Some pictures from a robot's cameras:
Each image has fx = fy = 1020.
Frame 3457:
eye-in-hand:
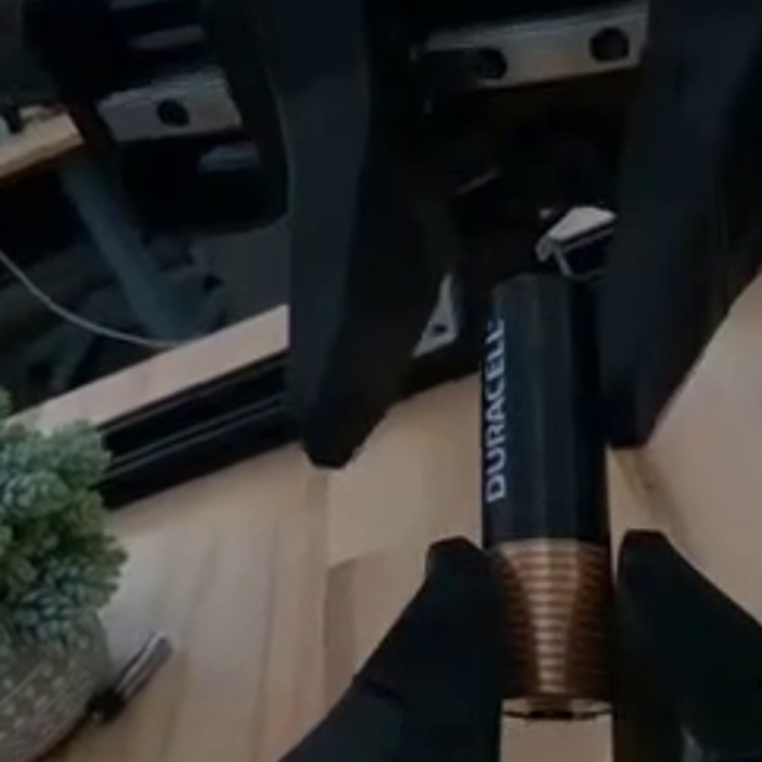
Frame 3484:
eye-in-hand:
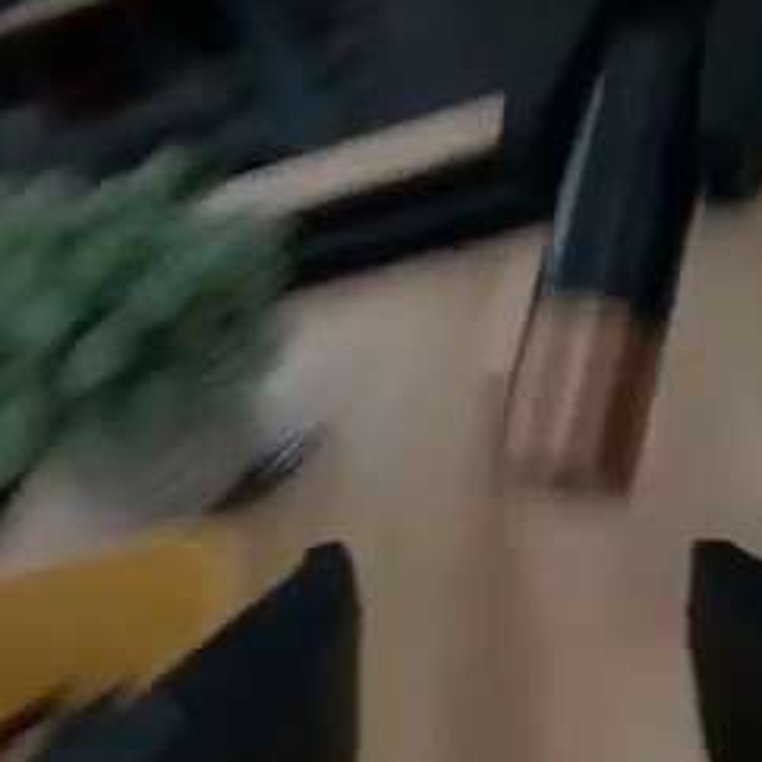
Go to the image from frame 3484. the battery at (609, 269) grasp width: 13 mm
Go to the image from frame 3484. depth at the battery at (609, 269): 100 mm
